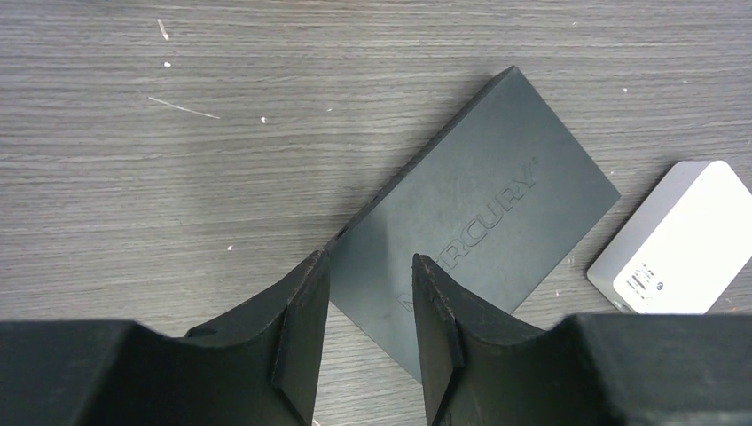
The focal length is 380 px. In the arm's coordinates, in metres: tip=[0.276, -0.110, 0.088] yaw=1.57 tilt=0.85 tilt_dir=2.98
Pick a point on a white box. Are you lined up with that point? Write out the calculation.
White box: at (667, 266)
Going straight down, the gripper lands at: (354, 247)
Error right in the picture ≈ 0.190 m
Error up in the picture ≈ -0.017 m
Picture right, in the arm's axes = (cos(yaw), sin(yaw)) = (cos(1.57), sin(1.57)) = (0.001, 1.000)
Picture up, in the arm's axes = (-sin(yaw), cos(yaw)) = (-1.000, 0.001)
Move = error right × picture right + error up × picture up = 0.190 × (0.001, 1.000) + (-0.017) × (-1.000, 0.001) = (0.017, 0.190) m
Goal = tip + move = (0.276, -0.110) + (0.017, 0.190) = (0.293, 0.080) m
Length of the move = √(0.017² + 0.190²) = 0.191 m
Lined up (within 0.02 m)? 0.191 ≥ 0.02, so no
